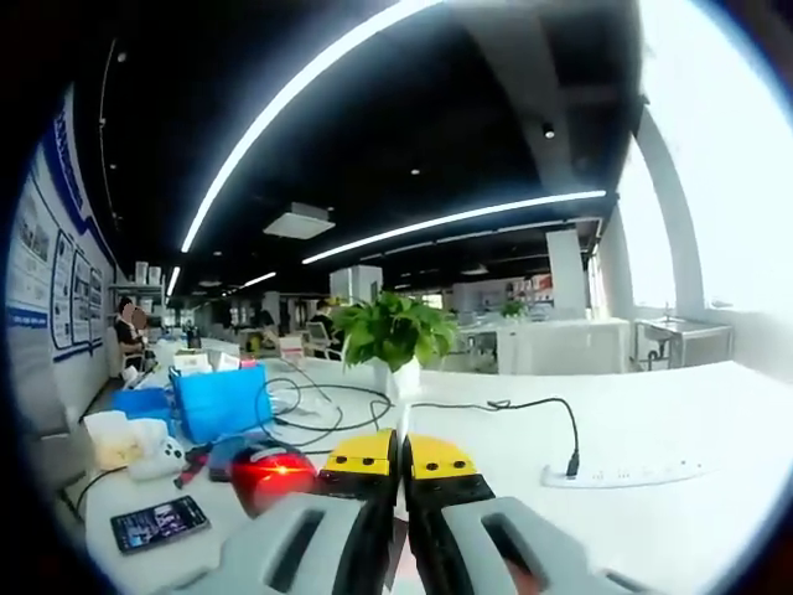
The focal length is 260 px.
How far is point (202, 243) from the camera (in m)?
3.828
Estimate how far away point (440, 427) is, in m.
0.520
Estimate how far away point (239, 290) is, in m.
4.733
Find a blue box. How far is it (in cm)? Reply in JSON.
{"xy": [221, 403], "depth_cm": 40.9}
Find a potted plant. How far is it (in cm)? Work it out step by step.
Pixel: (394, 332)
Endpoints: (353, 304), (427, 362)
Span in pixels = √((427 - 353)² + (362 - 304)²) = 94 px
Physical span ≈ 26.1 cm
Distance = focal length · physical span / span in pixels = 260 · 26.1 / 94 = 72.2 cm
